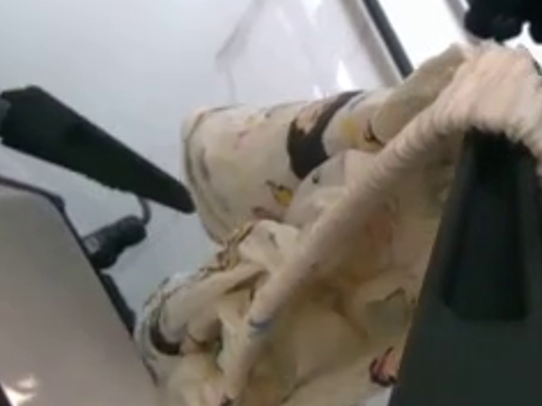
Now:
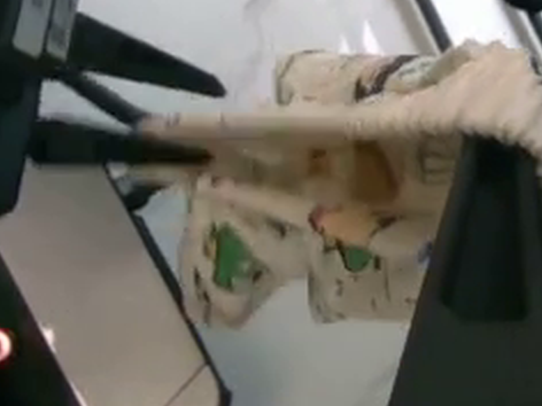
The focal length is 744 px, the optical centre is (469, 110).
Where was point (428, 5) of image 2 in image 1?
[397, 49]
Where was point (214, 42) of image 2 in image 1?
[185, 94]
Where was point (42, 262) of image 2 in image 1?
[8, 326]
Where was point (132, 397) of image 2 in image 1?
out of view
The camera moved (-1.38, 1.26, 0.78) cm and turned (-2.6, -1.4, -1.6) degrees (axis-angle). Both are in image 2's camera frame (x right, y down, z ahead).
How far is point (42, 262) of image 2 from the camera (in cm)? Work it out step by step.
Match in image 1: (8, 326)
Lens distortion: too large to triangulate
Depth by eye: about 58.3 cm
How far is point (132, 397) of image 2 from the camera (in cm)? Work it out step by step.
Match in image 1: out of view, so can't triangulate
Depth by eye: about 57.4 cm
